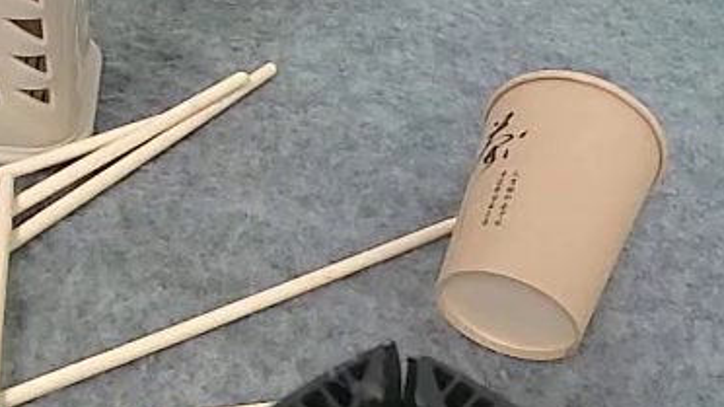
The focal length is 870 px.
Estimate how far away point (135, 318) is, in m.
0.295
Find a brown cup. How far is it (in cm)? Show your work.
Pixel: (571, 160)
Edges: (504, 353), (596, 78)
Span in the image = sqrt((596 - 504)**2 + (353 - 78)**2) = 290 px
Physical span ~ 10.8 cm
Distance = focal length * physical span / span in the image = 870 * 10.8 / 290 = 32.4 cm
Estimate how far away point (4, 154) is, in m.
0.319
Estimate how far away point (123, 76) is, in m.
0.360
